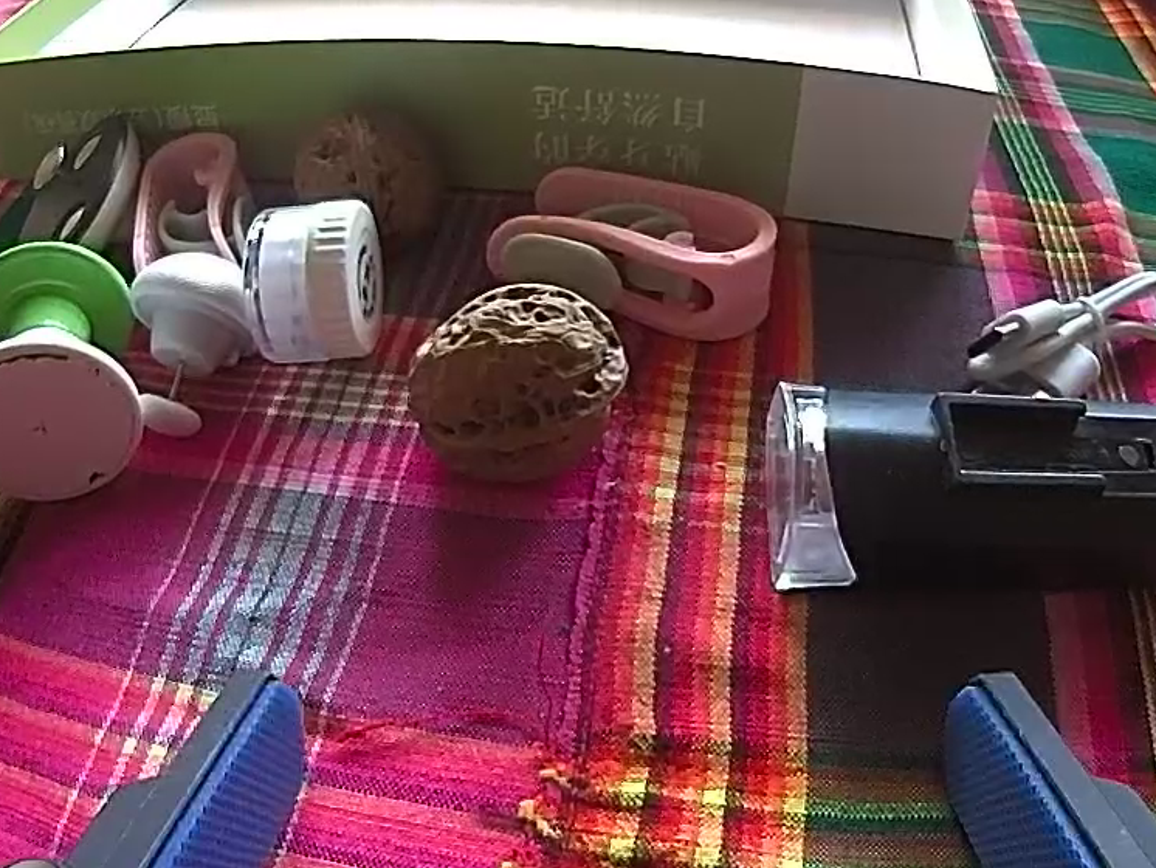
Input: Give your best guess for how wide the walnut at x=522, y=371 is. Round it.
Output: 0.03 meters
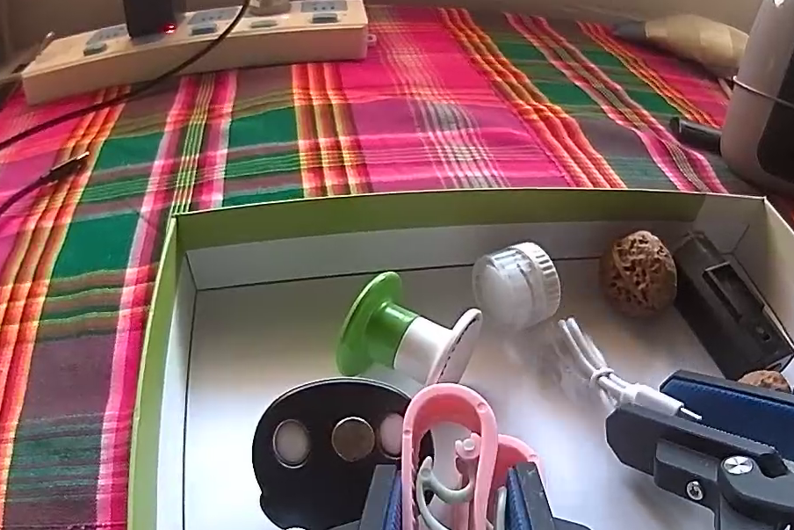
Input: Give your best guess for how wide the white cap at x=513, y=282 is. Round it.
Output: 0.03 meters
